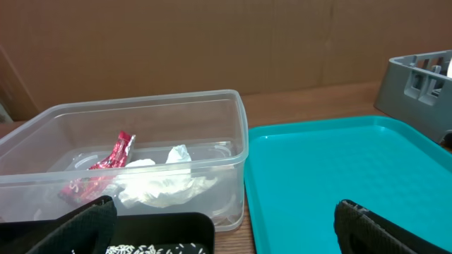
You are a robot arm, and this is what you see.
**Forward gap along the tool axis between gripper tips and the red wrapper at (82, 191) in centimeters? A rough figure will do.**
about 11 cm

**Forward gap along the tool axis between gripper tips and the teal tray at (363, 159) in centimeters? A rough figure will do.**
about 23 cm

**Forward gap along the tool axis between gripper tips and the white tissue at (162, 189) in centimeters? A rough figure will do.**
about 12 cm

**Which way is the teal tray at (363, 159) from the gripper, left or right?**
right

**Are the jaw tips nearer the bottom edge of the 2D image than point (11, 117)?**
yes

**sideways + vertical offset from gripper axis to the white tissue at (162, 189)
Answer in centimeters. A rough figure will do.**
left 7 cm; down 9 cm

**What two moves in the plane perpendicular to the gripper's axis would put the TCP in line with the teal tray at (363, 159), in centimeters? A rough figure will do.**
right 21 cm; down 13 cm

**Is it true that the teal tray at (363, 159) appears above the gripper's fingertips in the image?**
yes

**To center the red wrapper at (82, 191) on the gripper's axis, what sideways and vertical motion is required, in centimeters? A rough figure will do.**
left 15 cm; down 9 cm

